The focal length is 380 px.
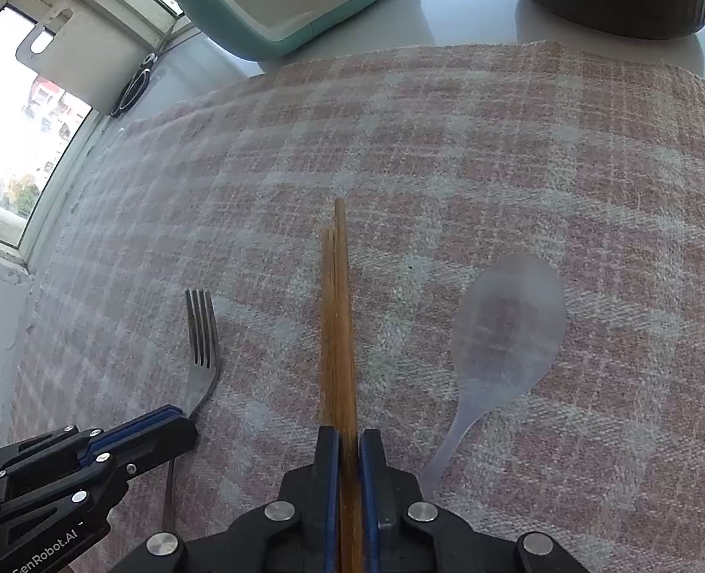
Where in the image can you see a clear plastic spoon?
(503, 336)

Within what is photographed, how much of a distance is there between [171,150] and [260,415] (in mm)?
254

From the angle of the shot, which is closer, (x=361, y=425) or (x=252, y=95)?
(x=361, y=425)

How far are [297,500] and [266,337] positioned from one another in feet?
0.310

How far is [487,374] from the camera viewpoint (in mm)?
118

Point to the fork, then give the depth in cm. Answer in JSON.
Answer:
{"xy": [204, 342], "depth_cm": 18.0}

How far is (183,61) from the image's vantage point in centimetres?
41.4

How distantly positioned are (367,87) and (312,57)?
0.082 m

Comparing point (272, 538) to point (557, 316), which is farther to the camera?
point (557, 316)

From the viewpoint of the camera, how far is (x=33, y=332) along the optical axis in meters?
0.350

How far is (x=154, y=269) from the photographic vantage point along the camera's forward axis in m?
0.232

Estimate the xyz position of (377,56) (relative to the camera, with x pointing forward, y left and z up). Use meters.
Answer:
(0.209, -0.017, 0.148)

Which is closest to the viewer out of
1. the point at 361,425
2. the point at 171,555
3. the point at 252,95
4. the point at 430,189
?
the point at 171,555

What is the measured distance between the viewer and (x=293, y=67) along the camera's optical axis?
0.813 feet

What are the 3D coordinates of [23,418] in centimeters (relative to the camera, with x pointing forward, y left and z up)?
(30.2, 39.7, -14.1)

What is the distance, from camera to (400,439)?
0.123m

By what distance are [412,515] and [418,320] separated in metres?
0.077

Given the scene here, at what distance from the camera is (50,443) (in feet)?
0.453

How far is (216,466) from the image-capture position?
0.153 meters
